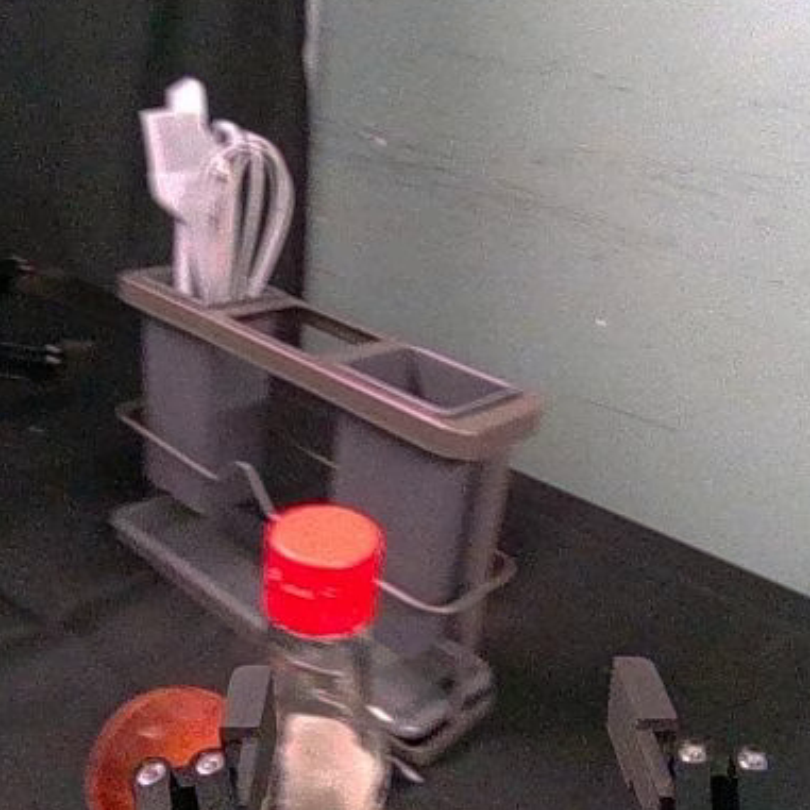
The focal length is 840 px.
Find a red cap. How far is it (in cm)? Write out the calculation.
Position in the image: (324, 549)
Endpoints: (324, 504), (324, 636)
Span in the image = 636 - 504 = 132 px
Real span: about 3.3 cm
Distance = focal length * real span / span in the image = 840 * 3.3 / 132 = 21.0 cm
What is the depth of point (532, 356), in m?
0.95
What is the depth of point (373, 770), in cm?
22.1
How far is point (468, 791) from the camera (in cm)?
36.4
